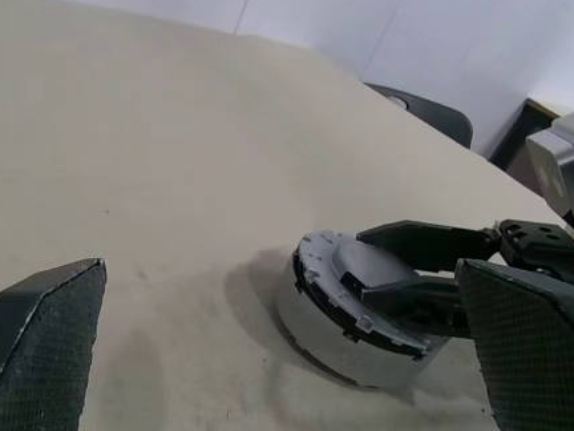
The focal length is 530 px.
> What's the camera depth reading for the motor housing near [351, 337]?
The estimated depth of the motor housing near [351, 337] from the camera is 25.0 cm.
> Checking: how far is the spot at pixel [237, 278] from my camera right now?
The depth of the spot at pixel [237, 278] is 30.1 cm.
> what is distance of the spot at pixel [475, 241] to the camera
The camera depth at the spot at pixel [475, 241] is 30.1 cm.
